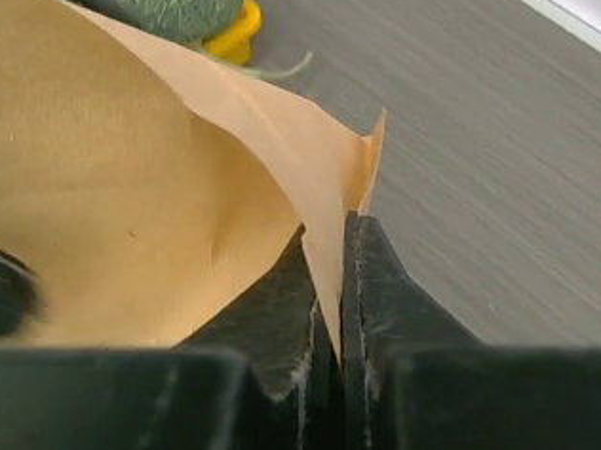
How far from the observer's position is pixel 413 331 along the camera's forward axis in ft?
0.28

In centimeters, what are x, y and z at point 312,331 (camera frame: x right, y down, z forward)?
(0.2, 1.2, 8.8)

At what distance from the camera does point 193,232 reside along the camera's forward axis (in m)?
0.15

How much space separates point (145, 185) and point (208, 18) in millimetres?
447

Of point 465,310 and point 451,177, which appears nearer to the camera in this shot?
point 465,310

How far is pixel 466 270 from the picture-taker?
0.58 m

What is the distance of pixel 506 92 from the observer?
650 mm

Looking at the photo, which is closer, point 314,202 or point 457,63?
point 314,202

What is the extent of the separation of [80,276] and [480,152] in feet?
1.69

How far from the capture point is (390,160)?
62.5cm

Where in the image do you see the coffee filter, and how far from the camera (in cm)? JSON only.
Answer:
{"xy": [105, 160], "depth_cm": 14.5}

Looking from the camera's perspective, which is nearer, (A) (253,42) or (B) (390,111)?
(B) (390,111)

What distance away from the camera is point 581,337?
1.798 feet

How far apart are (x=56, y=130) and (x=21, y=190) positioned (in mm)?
14

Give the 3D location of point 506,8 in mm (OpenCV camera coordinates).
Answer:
(201, -210, 695)

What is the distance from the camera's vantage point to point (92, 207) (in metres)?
0.15

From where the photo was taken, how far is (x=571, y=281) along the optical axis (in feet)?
1.86
